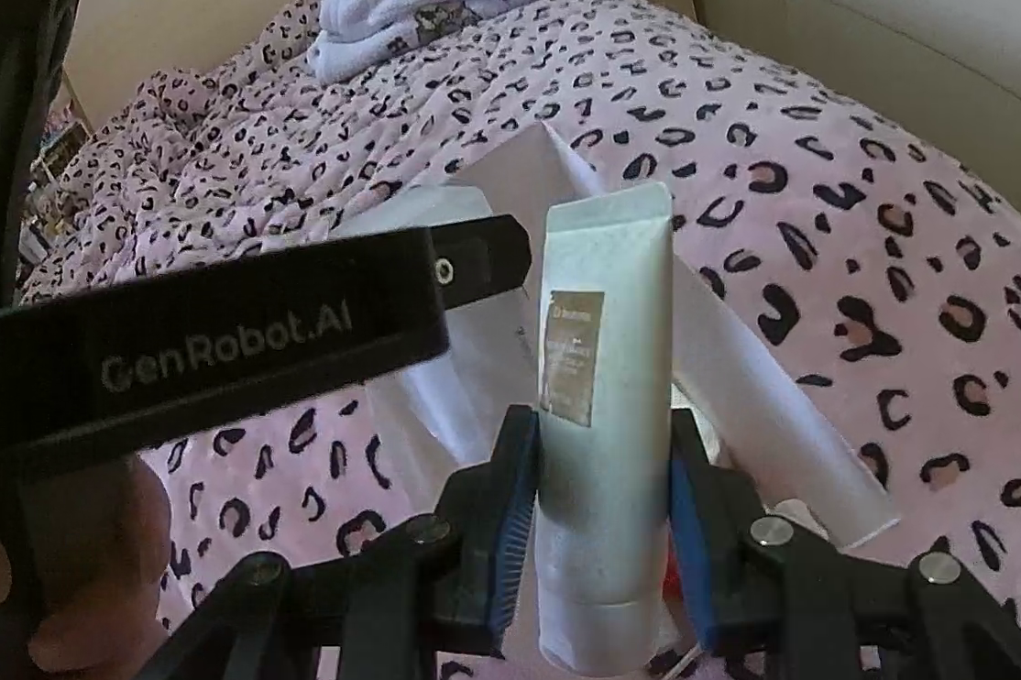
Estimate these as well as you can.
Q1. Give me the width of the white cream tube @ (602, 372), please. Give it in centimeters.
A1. Maybe 2.6 centimeters.

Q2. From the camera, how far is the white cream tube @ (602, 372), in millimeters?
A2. It's 102 millimeters away.

